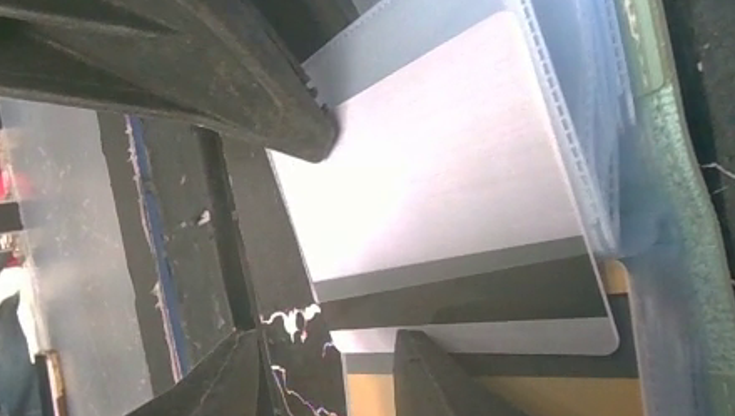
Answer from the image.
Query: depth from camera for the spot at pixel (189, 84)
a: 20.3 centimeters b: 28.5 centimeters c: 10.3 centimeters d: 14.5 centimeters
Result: d
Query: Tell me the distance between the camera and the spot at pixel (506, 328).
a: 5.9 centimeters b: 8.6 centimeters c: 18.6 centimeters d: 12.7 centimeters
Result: d
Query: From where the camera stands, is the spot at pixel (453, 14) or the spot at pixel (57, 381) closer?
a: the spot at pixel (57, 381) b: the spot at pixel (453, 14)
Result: b
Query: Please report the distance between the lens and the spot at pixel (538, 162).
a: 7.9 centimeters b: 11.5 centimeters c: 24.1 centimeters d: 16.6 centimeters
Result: b
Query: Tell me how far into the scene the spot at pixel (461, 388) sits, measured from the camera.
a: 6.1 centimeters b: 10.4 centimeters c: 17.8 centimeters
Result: b
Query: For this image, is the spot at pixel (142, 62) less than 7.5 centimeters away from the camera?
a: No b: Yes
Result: a
